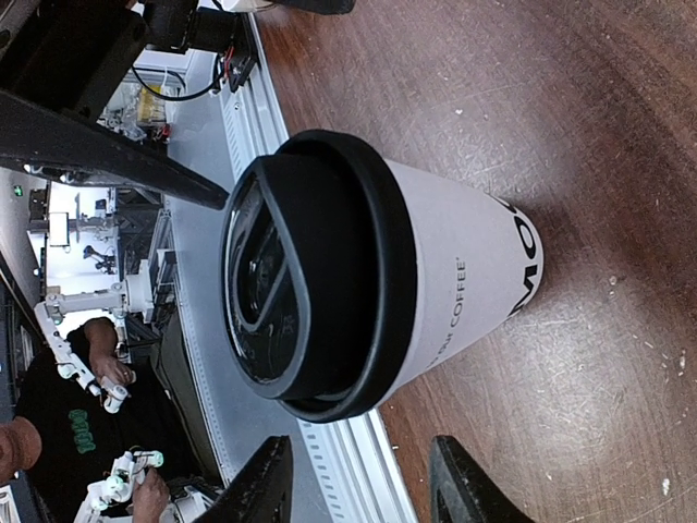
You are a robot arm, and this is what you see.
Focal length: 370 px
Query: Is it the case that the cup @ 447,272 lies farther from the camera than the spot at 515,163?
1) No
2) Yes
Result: 1)
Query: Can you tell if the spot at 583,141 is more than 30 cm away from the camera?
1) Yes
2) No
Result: 2)
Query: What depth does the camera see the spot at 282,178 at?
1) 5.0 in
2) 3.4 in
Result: 2)
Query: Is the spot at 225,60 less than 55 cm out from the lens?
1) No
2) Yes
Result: 2)
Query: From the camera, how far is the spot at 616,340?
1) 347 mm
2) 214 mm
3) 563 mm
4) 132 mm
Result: 4)
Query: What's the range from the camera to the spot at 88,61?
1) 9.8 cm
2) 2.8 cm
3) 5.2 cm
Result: 1)
